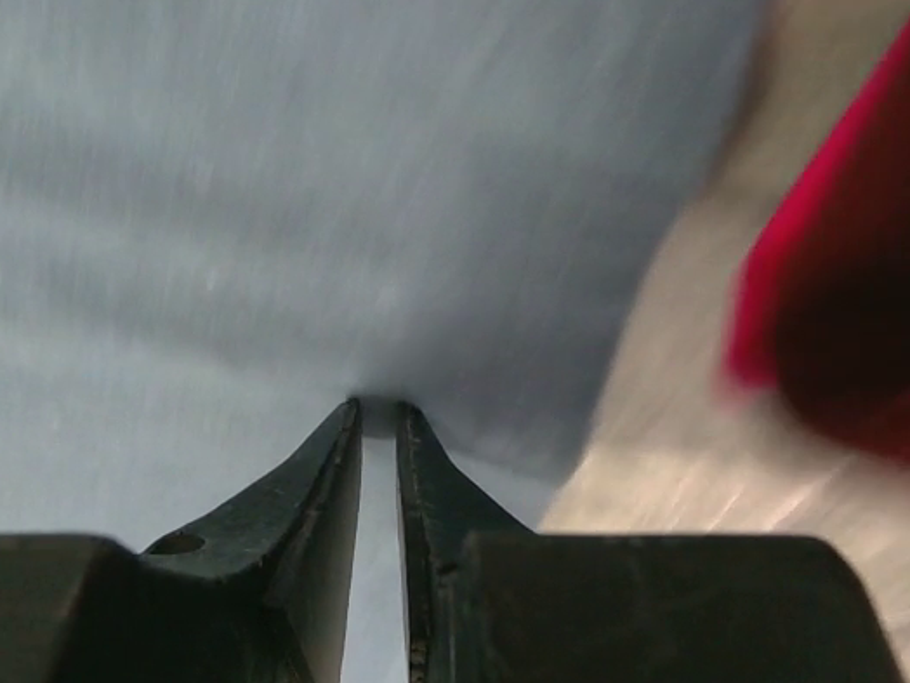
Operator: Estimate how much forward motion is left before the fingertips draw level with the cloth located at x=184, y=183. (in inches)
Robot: Around 0.8 inches.
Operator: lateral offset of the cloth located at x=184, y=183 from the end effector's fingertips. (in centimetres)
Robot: 3.5 centimetres to the left.
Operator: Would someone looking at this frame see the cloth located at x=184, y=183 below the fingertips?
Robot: No.
